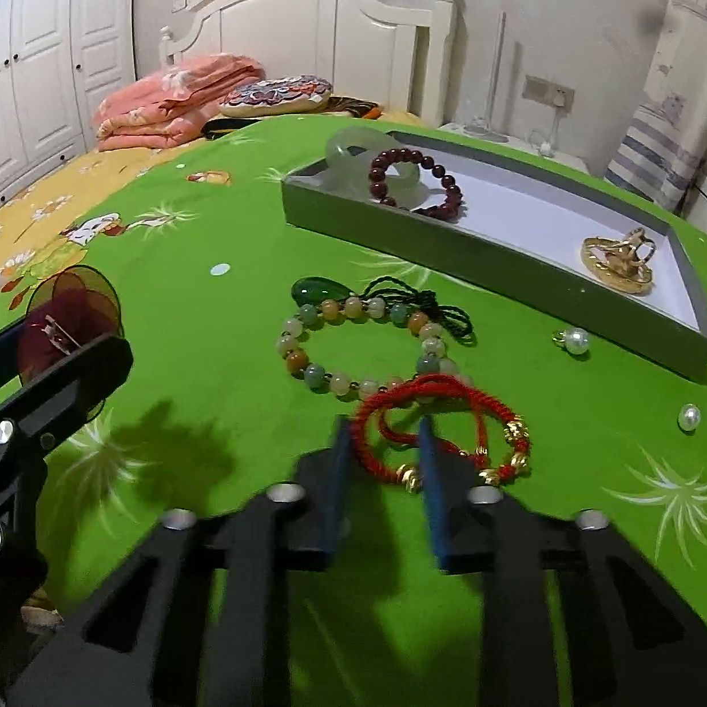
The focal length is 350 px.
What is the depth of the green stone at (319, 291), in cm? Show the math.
Physical size ~ 3.1 cm
Edges: (291, 291), (352, 291)
Apparent size = 352 - 291 = 61 px
Distance from the camera = focal length * physical size / apparent size = 350 * 3.1 / 61 = 17.8 cm
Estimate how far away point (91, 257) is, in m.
0.205
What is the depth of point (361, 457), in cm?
12.1
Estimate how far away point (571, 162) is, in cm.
90.9
